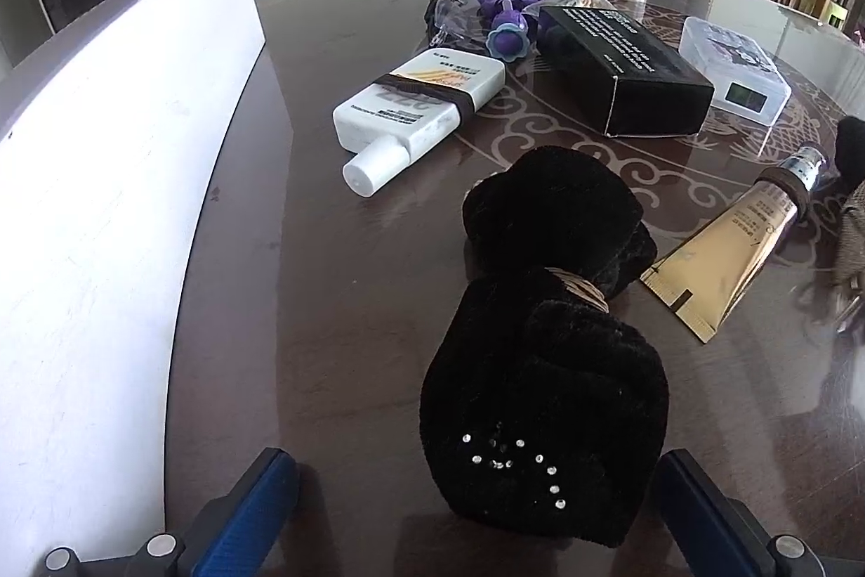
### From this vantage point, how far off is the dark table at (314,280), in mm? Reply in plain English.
The dark table at (314,280) appears at a camera distance of 145mm.

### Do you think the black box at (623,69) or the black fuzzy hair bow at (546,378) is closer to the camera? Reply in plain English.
Out of the black box at (623,69) and the black fuzzy hair bow at (546,378), closest to the camera is the black fuzzy hair bow.

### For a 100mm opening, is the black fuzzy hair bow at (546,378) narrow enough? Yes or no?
yes

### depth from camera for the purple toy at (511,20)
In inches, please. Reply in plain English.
The estimated depth of the purple toy at (511,20) from the camera is 8.4in.

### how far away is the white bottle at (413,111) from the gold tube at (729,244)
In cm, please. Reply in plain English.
Straight-line distance, the gold tube at (729,244) to the white bottle at (413,111): 13.8cm.

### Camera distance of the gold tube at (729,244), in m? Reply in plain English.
The z-distance from the camera to the gold tube at (729,244) is 0.137m.

